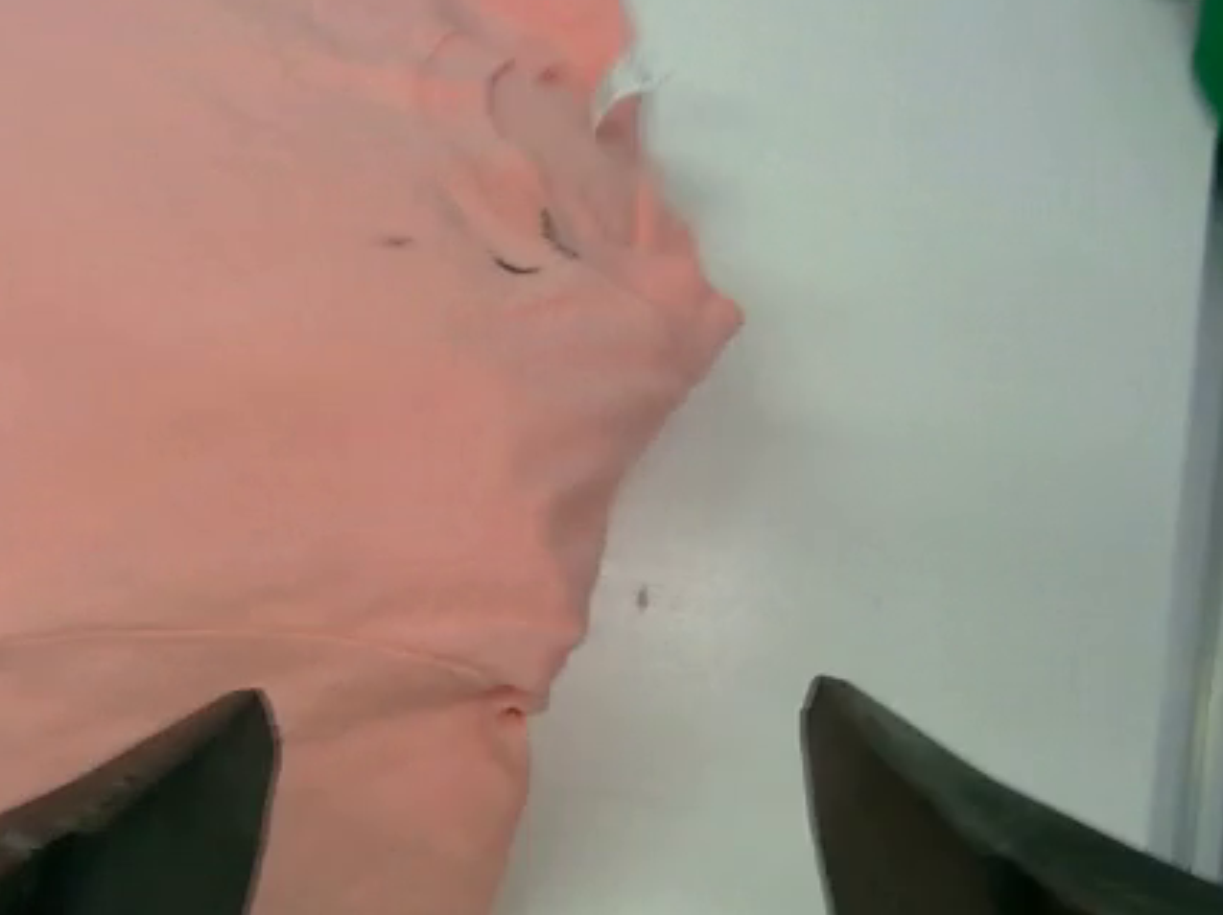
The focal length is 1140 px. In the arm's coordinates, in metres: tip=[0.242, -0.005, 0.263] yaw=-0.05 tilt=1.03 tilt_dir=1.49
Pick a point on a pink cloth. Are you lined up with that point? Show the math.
Pink cloth: pixel (174, 309)
Where the gripper would land, going straight down: (531, 731)
Offset right in the image ≈ -0.125 m
Offset up in the image ≈ 0.147 m
Image right, in the arm's axes = (cos(yaw), sin(yaw)) = (cos(-0.05), sin(-0.05)) = (0.999, -0.050)
Image up, in the arm's axes = (-sin(yaw), cos(yaw)) = (0.050, 0.999)
Move = offset right × image right + offset up × image up = -0.125 × (0.999, -0.050) + 0.147 × (0.050, 0.999) = (-0.118, 0.153) m
Target = tip + move = (0.242, -0.005) + (-0.118, 0.153) = (0.124, 0.148) m
Length of the move = √((-0.118)² + 0.153²) = 0.193 m
Lined up (within 0.02 m)? 0.193 ≥ 0.02, so no
